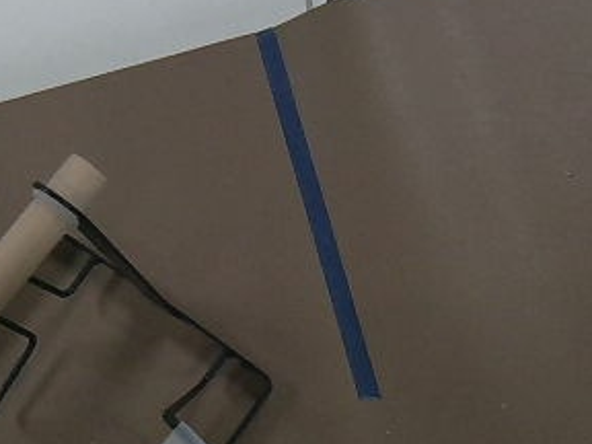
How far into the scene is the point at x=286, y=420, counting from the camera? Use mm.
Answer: Depth: 441 mm.
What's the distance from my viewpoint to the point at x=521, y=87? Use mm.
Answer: Close to 486 mm.
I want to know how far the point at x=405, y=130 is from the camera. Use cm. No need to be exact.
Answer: It's 48 cm away.
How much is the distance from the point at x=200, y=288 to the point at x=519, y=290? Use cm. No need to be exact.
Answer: Around 15 cm, point to point.
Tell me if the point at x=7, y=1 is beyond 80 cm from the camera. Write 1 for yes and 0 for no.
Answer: 0
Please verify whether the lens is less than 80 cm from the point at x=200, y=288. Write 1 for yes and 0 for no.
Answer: 1
